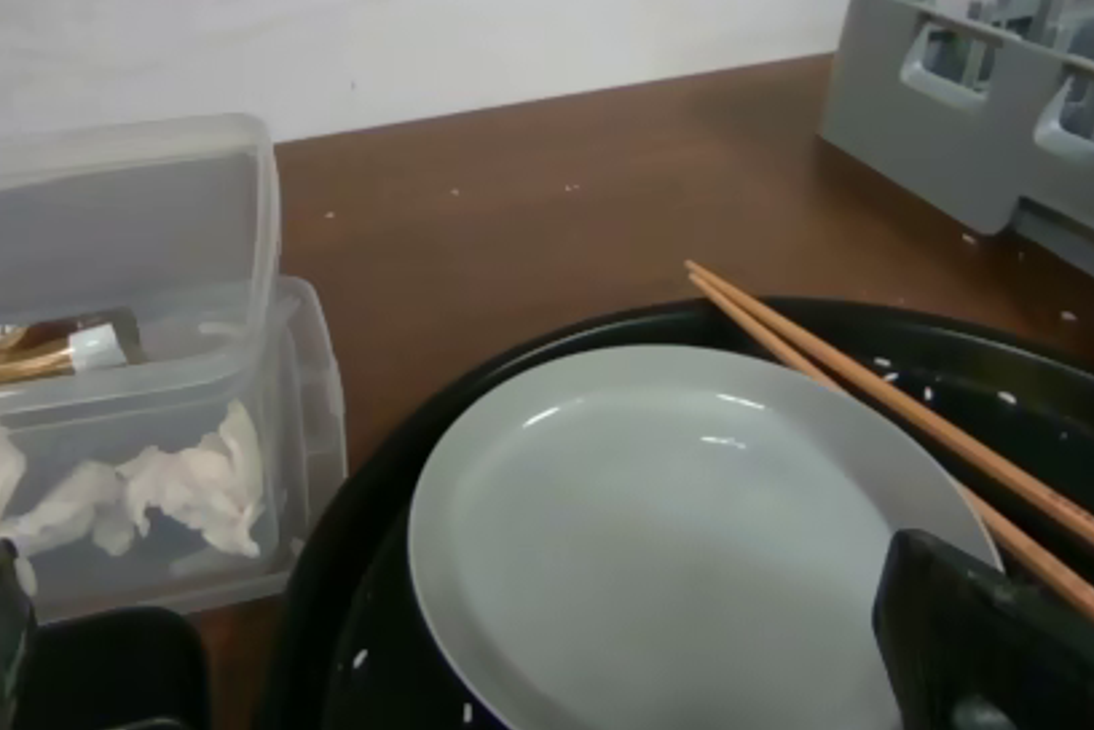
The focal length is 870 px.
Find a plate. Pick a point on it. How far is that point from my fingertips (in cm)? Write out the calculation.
Where the fingertips would meet: at (450, 584), depth ≈ 9.5 cm
Plate: at (663, 503), depth ≈ 32.1 cm
Ahead = object depth − fingertip depth = 32.1 − 9.5 = 22.6 cm
Right of the fingertips ≈ 7.6 cm
Down from the fingertips ≈ 5.0 cm
Straight-line distance = √(ahead² + right² + down²) = √(22.6² + 7.6² + 5.0²) = 24.4 cm
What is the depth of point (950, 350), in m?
0.37
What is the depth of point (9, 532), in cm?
26.2
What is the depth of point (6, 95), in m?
0.55
